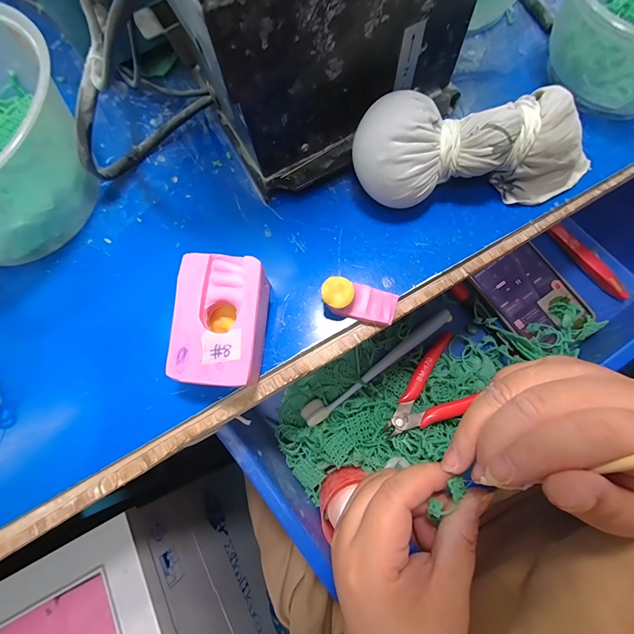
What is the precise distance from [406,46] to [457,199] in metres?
0.094

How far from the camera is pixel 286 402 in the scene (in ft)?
1.049

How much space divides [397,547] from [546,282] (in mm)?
310

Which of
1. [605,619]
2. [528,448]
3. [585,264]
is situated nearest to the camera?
[528,448]

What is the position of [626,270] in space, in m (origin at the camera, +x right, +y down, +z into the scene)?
(0.326, -0.049, 0.331)

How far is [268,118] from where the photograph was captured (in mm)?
176

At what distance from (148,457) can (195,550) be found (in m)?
0.298

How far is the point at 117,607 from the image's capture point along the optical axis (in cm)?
29.7

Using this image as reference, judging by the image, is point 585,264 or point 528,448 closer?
point 528,448

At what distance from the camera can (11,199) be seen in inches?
8.09

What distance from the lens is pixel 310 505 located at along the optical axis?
0.292m

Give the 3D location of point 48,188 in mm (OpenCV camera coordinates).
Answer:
(-175, -83, 205)

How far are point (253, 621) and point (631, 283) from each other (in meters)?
0.620

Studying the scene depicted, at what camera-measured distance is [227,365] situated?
166 mm

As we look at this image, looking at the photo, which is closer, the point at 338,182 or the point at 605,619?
the point at 605,619

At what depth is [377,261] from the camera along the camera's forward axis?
207 millimetres

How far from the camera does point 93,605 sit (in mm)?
319

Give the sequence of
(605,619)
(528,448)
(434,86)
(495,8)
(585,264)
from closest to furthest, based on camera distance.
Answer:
(528,448) → (605,619) → (434,86) → (495,8) → (585,264)

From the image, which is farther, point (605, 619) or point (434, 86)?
point (434, 86)

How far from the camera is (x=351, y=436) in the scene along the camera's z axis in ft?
0.959

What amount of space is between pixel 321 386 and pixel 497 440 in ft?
0.629

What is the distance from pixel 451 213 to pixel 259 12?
0.152 m

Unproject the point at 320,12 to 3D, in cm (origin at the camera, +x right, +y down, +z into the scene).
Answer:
(0.1, -13.4, 13.8)
